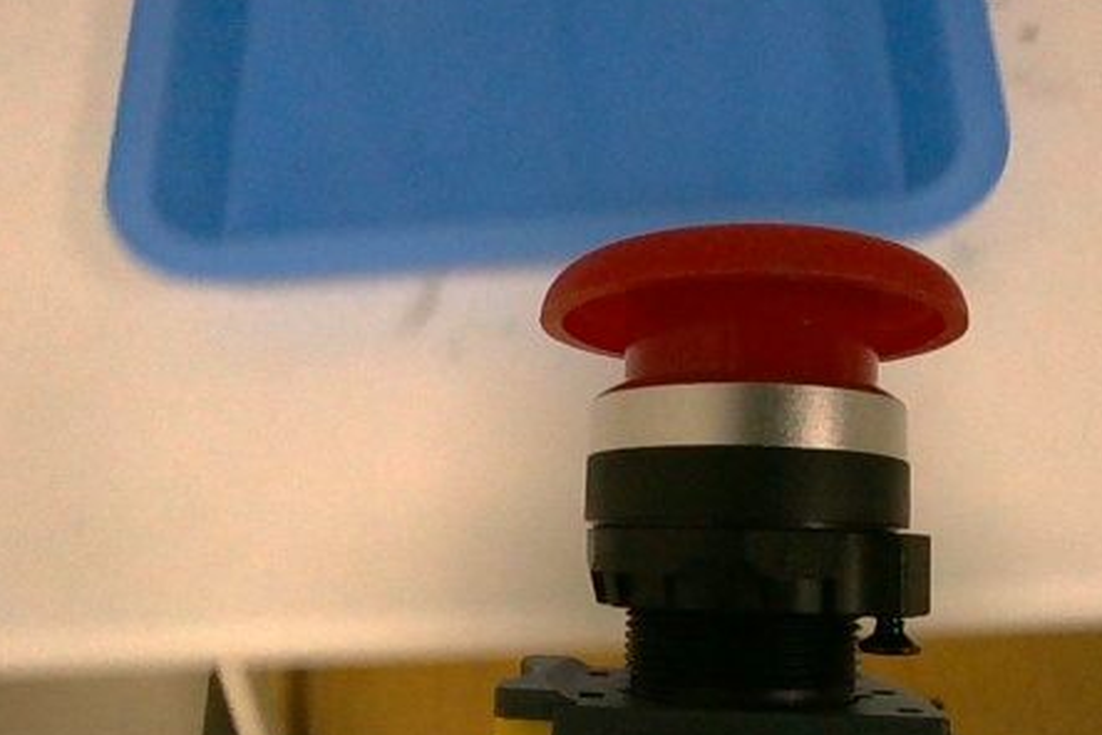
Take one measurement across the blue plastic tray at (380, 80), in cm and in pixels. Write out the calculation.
Real size ≈ 27.7 cm
Edge pixels: (125, 85), (998, 85)
Size in pixels = 998 - 125 = 873 px
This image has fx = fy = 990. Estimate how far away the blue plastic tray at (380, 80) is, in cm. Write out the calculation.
Depth = focal length × real size / size in pixels = 990 × 27.7 / 873 = 31.4 cm
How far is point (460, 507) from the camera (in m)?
0.292
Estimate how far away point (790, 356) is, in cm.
7.9
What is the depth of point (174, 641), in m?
0.284
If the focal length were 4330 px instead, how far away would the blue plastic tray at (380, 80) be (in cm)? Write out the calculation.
Depth = focal length × real size / size in pixels = 4330 × 27.7 / 873 = 137.4 cm
